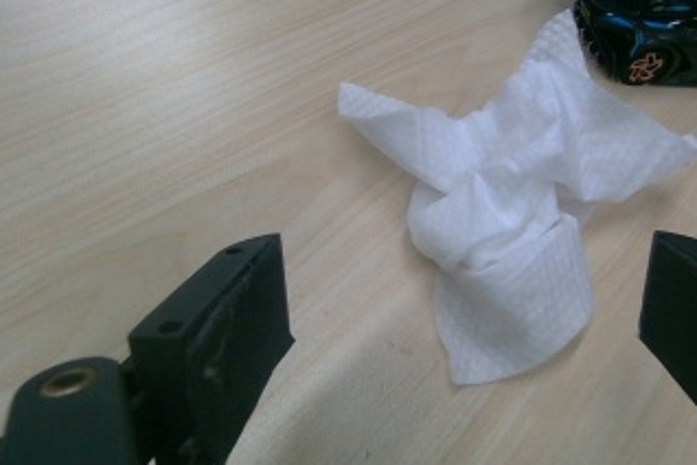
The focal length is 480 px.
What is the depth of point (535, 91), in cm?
15.7
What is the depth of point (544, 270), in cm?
14.5
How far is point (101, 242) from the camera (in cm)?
15.2
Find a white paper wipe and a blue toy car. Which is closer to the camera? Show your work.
White paper wipe: pixel (560, 150), depth ≈ 14.1 cm
Blue toy car: pixel (671, 31), depth ≈ 22.7 cm
Comparison: 14.1 < 22.7
Answer: white paper wipe
